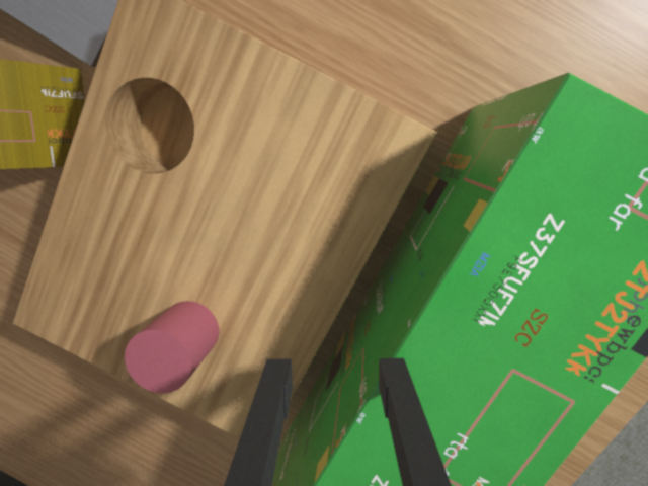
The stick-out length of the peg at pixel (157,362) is 3.7 cm.
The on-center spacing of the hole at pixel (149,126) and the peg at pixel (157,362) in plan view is 10.5 cm.
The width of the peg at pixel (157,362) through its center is 3.1 cm.
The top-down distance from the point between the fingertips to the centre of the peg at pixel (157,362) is 8.5 cm.
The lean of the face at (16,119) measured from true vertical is 32 deg.
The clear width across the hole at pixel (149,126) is 4.5 cm.
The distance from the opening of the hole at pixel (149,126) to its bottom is 3.4 cm.
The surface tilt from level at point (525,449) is 0 deg.
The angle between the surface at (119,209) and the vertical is 90 deg.
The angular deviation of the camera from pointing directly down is 14 deg.
